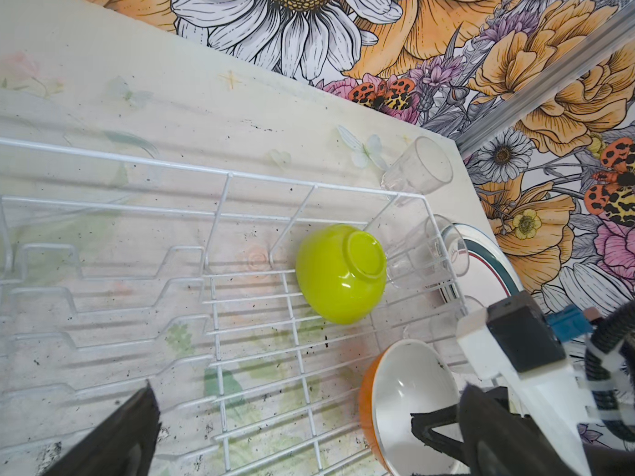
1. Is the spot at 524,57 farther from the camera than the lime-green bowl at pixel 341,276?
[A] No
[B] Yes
[B] Yes
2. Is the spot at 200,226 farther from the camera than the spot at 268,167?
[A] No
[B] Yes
[A] No
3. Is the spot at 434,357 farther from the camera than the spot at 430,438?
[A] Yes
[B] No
[A] Yes
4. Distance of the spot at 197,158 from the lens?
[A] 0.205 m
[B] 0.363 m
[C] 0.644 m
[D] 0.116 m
[B] 0.363 m
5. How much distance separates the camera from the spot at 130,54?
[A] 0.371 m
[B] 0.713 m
[A] 0.371 m
